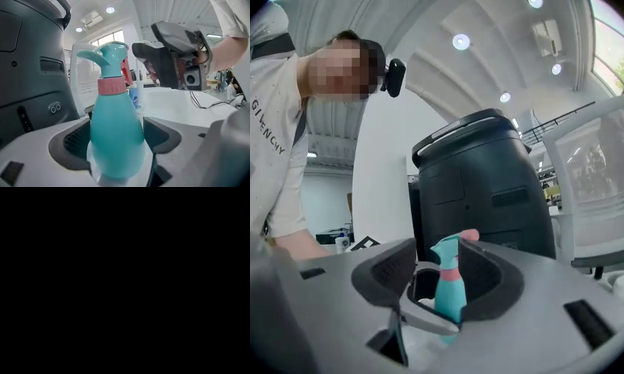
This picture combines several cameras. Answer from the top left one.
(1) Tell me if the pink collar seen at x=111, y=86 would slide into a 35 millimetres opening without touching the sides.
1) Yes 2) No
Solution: 1)
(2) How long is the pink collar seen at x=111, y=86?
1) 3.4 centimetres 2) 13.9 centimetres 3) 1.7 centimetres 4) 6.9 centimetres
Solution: 1)
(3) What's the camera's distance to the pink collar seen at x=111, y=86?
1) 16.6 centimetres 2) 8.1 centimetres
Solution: 2)
